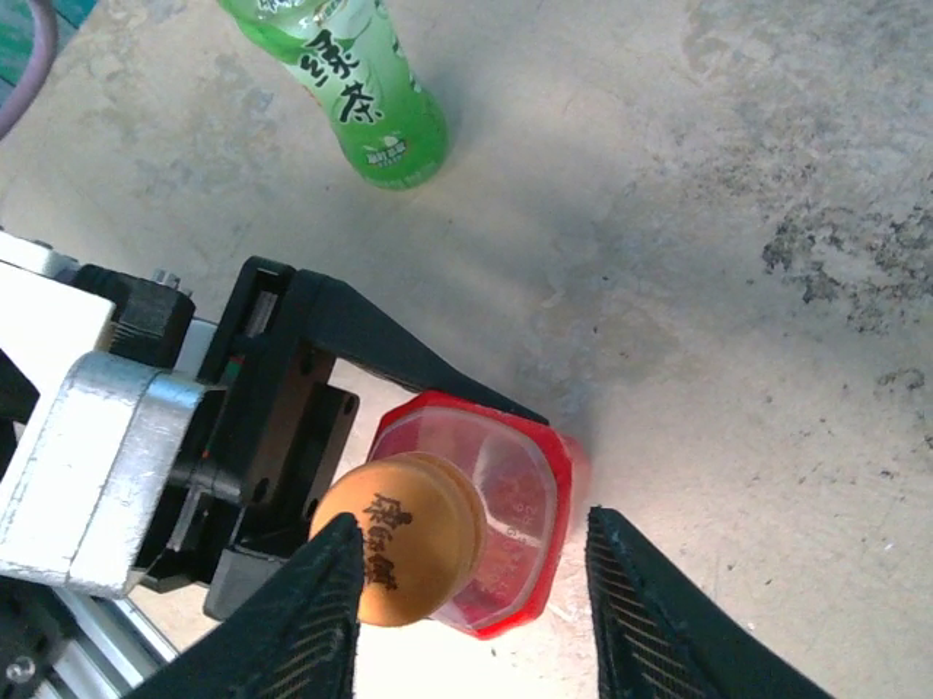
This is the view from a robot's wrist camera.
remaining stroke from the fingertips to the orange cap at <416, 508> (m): 0.010
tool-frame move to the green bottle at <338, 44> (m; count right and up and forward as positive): [-0.062, 0.075, 0.219]
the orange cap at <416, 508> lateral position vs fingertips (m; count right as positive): -0.011
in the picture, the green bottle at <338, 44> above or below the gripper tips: above
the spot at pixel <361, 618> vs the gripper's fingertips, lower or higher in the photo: lower
